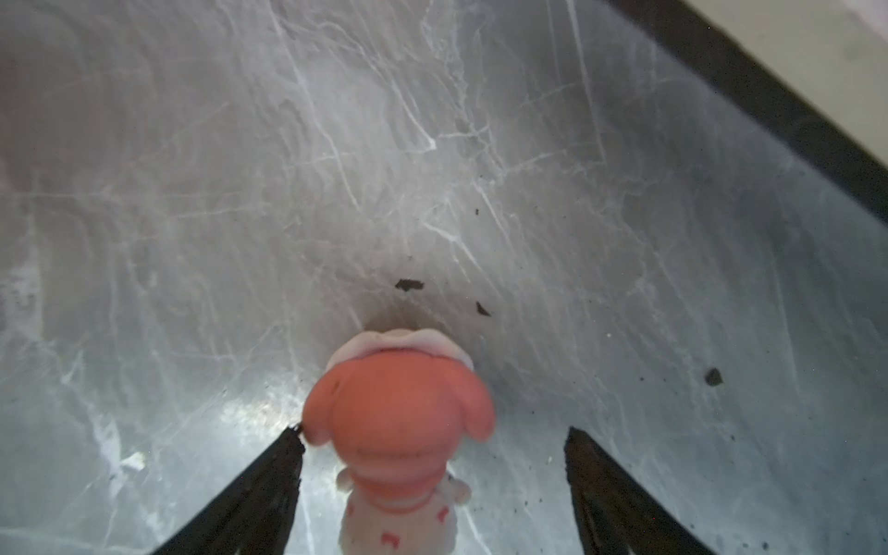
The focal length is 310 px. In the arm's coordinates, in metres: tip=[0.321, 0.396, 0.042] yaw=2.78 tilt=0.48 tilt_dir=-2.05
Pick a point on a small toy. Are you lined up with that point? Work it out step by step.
Small toy: pixel (399, 422)
Spot straight below the gripper: (430, 446)
Error right in the picture ~ -0.008 m
Error up in the picture ~ 0.011 m
Picture right, in the arm's axes = (cos(yaw), sin(yaw)) = (cos(2.78), sin(2.78)) = (-0.935, 0.354)
Picture up, in the arm's axes = (-sin(yaw), cos(yaw)) = (-0.354, -0.935)
Move = error right * picture right + error up * picture up = -0.008 * (-0.935, 0.354) + 0.011 * (-0.354, -0.935) = (0.004, -0.013) m
Goal = tip + move = (0.321, 0.396) + (0.004, -0.013) = (0.325, 0.383) m
Distance to move = sqrt(0.004**2 + (-0.013)**2) = 0.014 m
Lined up (within 0.02 m)? 0.014 < 0.02, so yes
